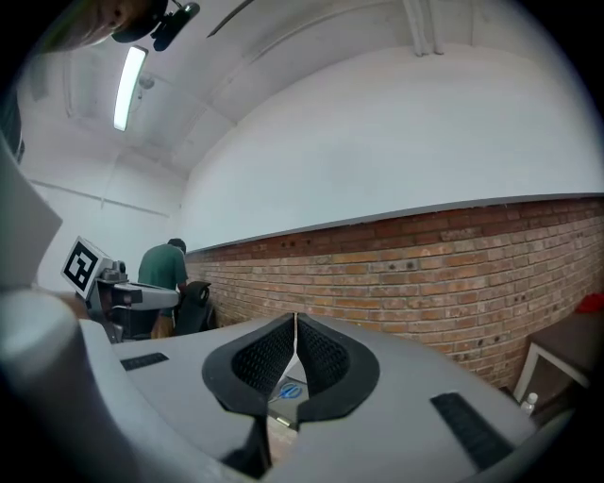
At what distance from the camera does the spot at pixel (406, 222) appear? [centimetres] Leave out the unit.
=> 60.4
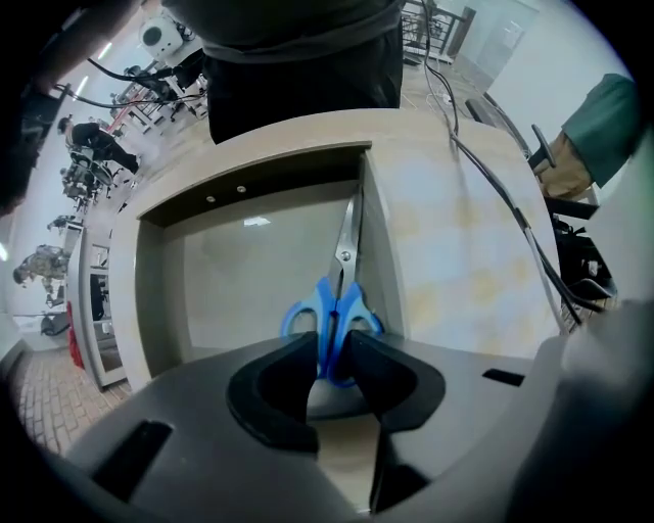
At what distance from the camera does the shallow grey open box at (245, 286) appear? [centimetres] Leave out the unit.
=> 10.9
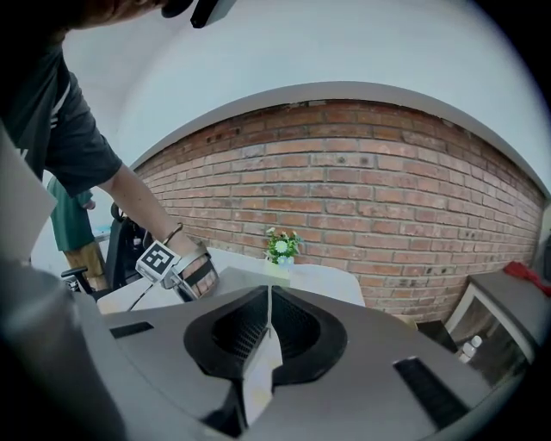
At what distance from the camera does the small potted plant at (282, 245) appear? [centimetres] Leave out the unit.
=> 39.6
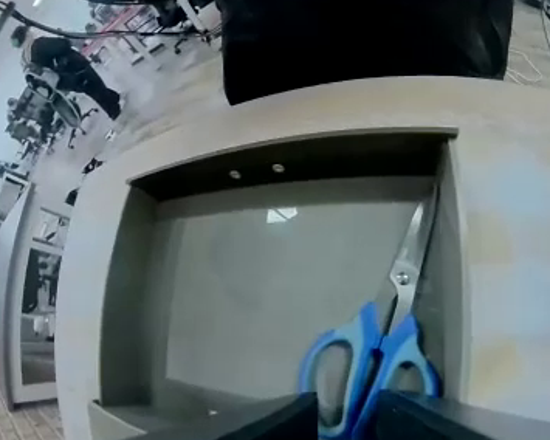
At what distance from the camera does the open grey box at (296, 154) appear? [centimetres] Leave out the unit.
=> 13.4
